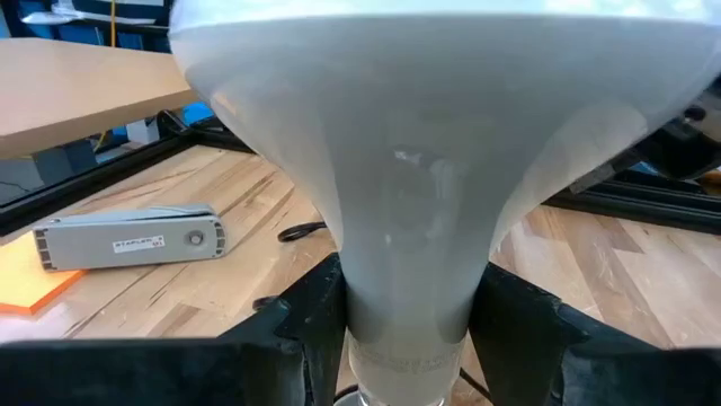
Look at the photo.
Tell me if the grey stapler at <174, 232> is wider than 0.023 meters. Yes.
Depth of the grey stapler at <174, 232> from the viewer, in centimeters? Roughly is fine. 30 centimeters.
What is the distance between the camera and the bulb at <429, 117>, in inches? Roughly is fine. 2 inches.
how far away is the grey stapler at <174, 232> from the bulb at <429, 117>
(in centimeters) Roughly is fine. 30 centimeters.
